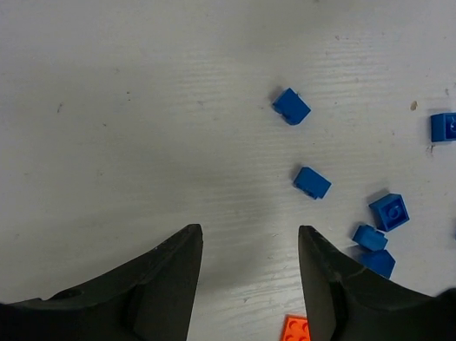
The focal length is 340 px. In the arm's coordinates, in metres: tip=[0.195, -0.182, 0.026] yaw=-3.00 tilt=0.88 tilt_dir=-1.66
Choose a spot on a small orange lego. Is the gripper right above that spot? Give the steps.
Small orange lego: at (295, 336)
Going straight down, the gripper lands at: (244, 226)
Error right in the image ≈ 0.027 m
Error up in the image ≈ -0.061 m
Image right, in the arm's axes = (cos(yaw), sin(yaw)) = (cos(-3.00), sin(-3.00)) = (-0.990, -0.141)
Image up, in the arm's axes = (-sin(yaw), cos(yaw)) = (0.141, -0.990)
Move = error right × image right + error up × image up = 0.027 × (-0.990, -0.141) + (-0.061) × (0.141, -0.990) = (-0.035, 0.057) m
Target = tip + move = (0.195, -0.182) + (-0.035, 0.057) = (0.160, -0.125) m
Length of the move = √((-0.035)² + 0.057²) = 0.067 m
Lined up (within 0.02 m)? 0.067 ≥ 0.02, so no
